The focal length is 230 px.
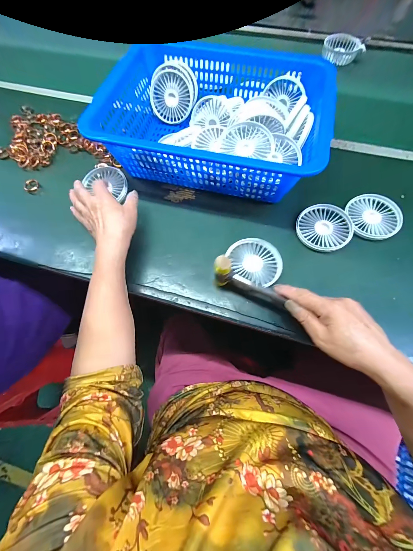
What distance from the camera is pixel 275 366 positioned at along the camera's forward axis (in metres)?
0.584

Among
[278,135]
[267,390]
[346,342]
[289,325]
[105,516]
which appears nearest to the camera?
[105,516]

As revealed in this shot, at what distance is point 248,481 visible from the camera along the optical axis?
0.689ft

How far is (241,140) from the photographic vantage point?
37.0 cm

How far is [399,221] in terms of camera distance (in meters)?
0.383

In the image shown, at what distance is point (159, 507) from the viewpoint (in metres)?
0.183

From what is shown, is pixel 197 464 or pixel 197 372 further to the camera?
pixel 197 372

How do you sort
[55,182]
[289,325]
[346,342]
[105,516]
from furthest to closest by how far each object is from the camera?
[55,182] > [289,325] > [346,342] > [105,516]

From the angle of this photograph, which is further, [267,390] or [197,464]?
[267,390]

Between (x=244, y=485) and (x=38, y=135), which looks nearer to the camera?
(x=244, y=485)

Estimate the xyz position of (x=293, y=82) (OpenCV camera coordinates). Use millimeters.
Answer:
(161, -353, 420)

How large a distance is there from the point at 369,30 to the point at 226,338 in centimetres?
126.0

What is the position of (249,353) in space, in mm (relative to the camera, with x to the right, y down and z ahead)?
(115, 207, 605)

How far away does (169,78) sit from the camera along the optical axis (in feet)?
1.499

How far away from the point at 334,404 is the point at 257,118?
1.904 ft

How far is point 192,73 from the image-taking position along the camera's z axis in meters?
0.459

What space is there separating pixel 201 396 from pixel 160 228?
1.067 ft

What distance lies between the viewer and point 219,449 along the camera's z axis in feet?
0.773

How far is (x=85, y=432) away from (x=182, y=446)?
0.321 ft

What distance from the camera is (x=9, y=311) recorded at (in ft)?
1.514

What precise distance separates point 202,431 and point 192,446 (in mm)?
21

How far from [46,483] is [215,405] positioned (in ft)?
0.740

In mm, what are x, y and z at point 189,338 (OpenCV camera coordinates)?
(-48, 174, 636)
